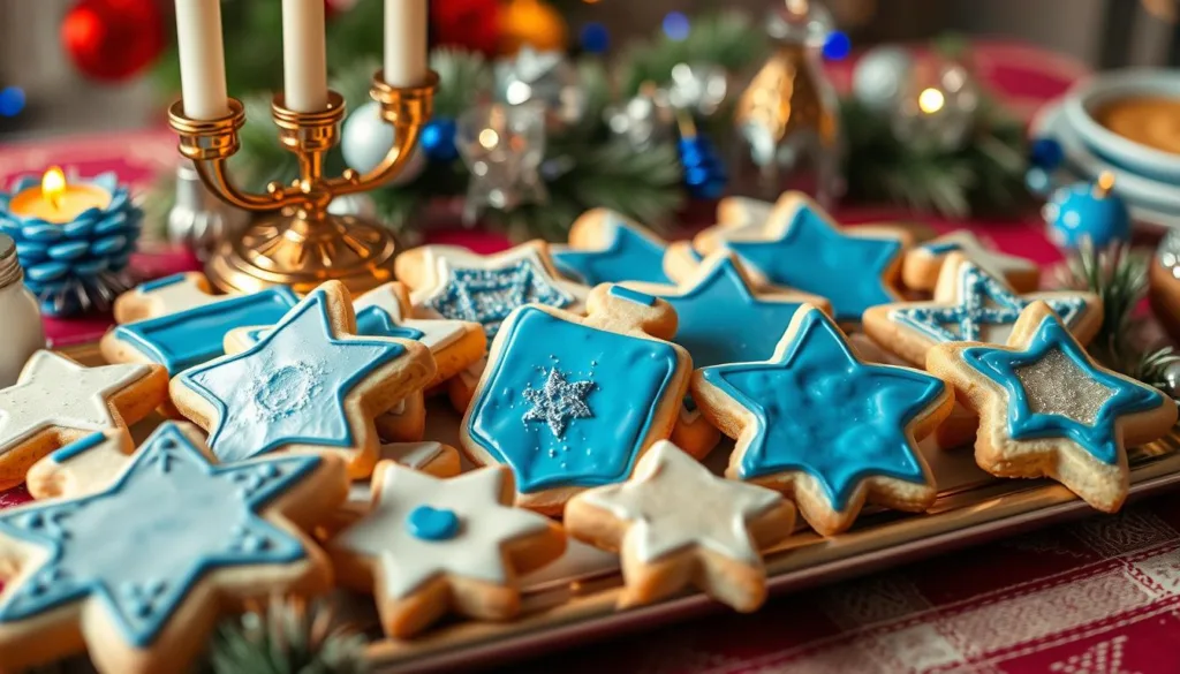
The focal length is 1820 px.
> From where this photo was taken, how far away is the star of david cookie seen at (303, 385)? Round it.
73 cm
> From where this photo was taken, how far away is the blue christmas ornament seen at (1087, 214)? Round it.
96 cm
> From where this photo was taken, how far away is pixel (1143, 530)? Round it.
75 cm
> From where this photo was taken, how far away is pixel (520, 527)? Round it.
67 cm
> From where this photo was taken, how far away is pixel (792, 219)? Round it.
90 cm
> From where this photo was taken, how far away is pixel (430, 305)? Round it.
81 cm
